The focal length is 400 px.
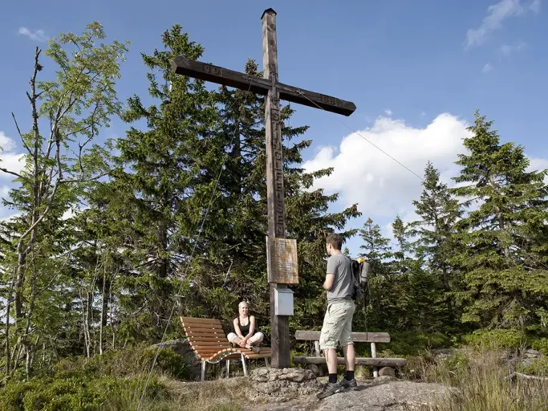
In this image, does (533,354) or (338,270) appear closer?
(338,270)

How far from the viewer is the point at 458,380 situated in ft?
11.8

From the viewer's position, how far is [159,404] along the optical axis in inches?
170

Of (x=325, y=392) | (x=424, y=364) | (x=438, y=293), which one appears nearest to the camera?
(x=325, y=392)

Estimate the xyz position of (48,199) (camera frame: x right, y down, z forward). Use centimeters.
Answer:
(-397, -11, 699)

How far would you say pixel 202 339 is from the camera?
753 centimetres

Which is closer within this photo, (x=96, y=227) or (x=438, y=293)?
(x=96, y=227)

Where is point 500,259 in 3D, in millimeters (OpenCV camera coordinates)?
(8416, 2015, 14931)

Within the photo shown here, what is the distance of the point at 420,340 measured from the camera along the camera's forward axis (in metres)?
13.8

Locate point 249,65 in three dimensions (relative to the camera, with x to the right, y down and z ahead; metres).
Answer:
(-0.95, -5.33, 15.19)

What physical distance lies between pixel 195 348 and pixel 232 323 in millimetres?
4078

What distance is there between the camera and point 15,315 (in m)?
6.51

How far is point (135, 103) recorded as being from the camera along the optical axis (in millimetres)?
12951

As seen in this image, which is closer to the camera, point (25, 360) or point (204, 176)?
point (25, 360)

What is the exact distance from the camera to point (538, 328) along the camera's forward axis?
13.9 m

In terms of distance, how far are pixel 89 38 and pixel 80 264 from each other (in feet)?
22.7

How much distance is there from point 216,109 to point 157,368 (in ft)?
29.9

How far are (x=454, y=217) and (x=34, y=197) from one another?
69.4 feet

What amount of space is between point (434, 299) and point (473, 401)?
18932mm

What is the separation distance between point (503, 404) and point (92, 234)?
38.2ft

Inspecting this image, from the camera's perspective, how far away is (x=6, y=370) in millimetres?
6219

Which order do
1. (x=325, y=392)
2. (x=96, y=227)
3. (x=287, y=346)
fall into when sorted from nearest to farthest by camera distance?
(x=325, y=392) < (x=287, y=346) < (x=96, y=227)

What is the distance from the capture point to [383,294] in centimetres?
1806
